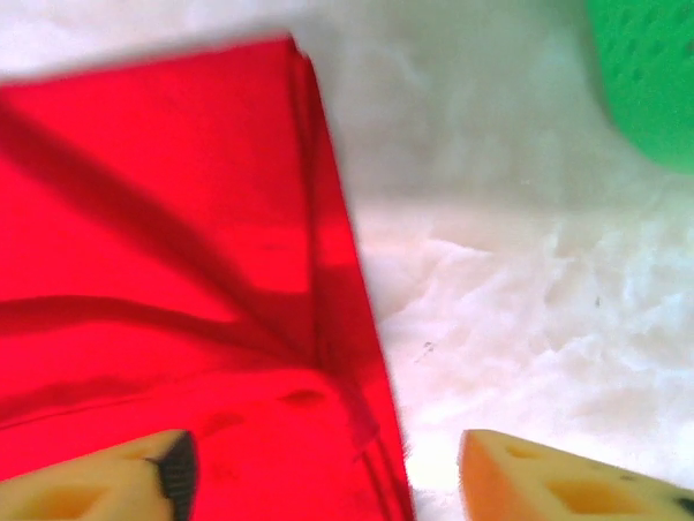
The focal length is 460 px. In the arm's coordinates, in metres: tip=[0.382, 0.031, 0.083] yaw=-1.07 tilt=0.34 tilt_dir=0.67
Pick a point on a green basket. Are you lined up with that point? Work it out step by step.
Green basket: at (648, 81)
Where the gripper would land: (337, 357)
Offset right in the image: about 0.080 m
Offset up in the image: about 0.084 m
Image right, in the arm's axes = (cos(yaw), sin(yaw)) = (cos(-1.07), sin(-1.07)) = (0.480, -0.877)
Image up, in the arm's axes = (-sin(yaw), cos(yaw)) = (0.877, 0.480)
Move = offset right * image right + offset up * image up = 0.080 * (0.480, -0.877) + 0.084 * (0.877, 0.480) = (0.112, -0.030) m
New position = tip + move = (0.382, 0.031) + (0.112, -0.030) = (0.494, 0.001) m
Distance to move = sqrt(0.112^2 + (-0.030)^2) = 0.116 m
Lined up (within 0.02 m)? 0.116 >= 0.02, so no
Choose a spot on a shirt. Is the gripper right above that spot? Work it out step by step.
Shirt: at (130, 231)
Where the gripper would land: (337, 357)
Offset right in the image: about -0.072 m
Offset up in the image: about 0.046 m
Image right, in the arm's axes = (cos(yaw), sin(yaw)) = (cos(-1.07), sin(-1.07)) = (0.480, -0.877)
Image up, in the arm's axes = (-sin(yaw), cos(yaw)) = (0.877, 0.480)
Move = offset right * image right + offset up * image up = -0.072 * (0.480, -0.877) + 0.046 * (0.877, 0.480) = (0.006, 0.085) m
New position = tip + move = (0.382, 0.031) + (0.006, 0.085) = (0.388, 0.116) m
Distance to move = sqrt(0.006^2 + 0.085^2) = 0.085 m
Lined up (within 0.02 m)? 0.085 >= 0.02, so no
